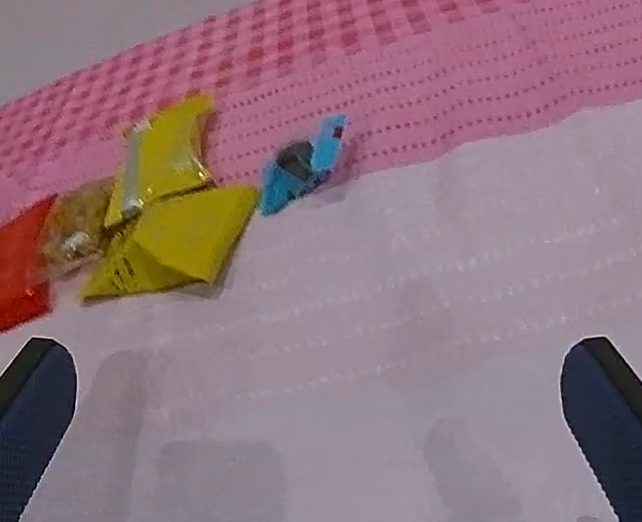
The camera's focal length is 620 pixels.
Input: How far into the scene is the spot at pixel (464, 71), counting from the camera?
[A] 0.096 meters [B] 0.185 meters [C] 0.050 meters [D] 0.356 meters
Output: [D] 0.356 meters
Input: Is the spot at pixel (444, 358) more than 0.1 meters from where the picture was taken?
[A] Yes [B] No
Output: [A] Yes
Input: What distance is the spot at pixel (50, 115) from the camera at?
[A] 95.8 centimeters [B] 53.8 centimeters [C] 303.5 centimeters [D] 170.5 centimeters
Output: [B] 53.8 centimeters
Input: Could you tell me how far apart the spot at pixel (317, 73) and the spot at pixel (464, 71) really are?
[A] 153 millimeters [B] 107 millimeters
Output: [B] 107 millimeters
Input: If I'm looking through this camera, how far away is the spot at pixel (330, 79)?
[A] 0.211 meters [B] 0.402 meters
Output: [B] 0.402 meters
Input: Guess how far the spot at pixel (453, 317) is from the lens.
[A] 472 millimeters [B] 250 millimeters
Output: [B] 250 millimeters
